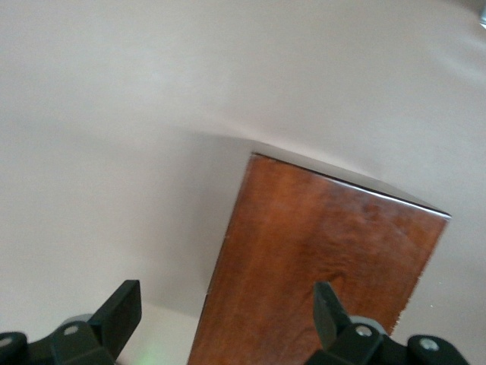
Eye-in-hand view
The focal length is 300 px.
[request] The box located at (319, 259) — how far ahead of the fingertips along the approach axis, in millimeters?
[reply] 214 millimeters
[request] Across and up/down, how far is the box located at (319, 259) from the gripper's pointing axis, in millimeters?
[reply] right: 106 millimeters / down: 53 millimeters
